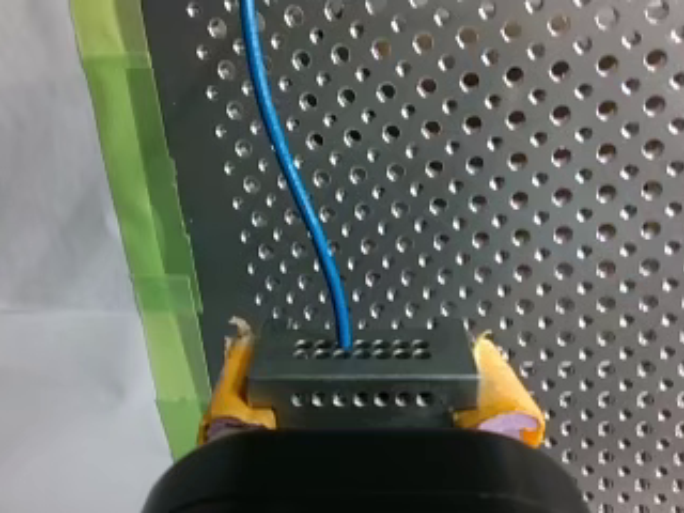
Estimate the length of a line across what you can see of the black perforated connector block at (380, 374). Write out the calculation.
Real span ~ 4.2 cm
Edges: (251, 374), (475, 374)
Span in pixels = 475 - 251 = 224 px
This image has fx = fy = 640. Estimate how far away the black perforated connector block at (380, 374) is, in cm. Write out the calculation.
Depth = focal length * real span / span in pixels = 640 * 4.2 / 224 = 12.0 cm
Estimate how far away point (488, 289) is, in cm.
34.6
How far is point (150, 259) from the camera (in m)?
0.384
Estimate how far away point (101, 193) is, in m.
0.376
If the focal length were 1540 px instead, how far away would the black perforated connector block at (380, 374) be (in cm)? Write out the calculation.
Depth = focal length * real span / span in pixels = 1540 * 4.2 / 224 = 28.9 cm
